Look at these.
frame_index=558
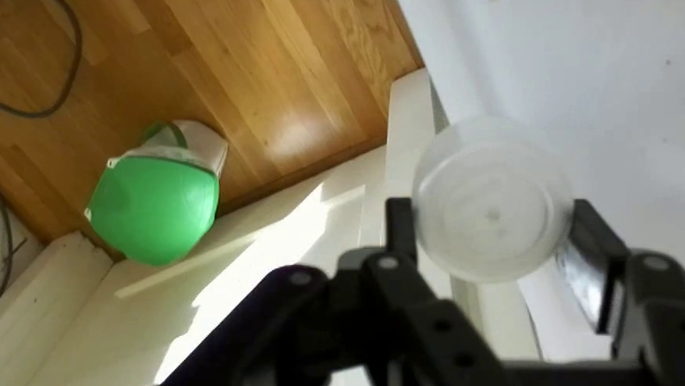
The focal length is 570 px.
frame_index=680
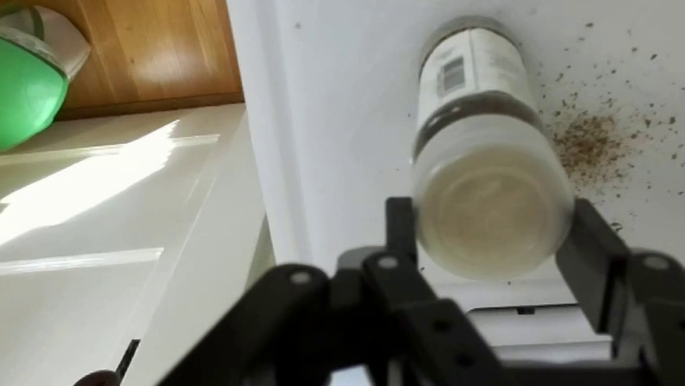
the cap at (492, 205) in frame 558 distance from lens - 16 cm
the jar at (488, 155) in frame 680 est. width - 4 cm
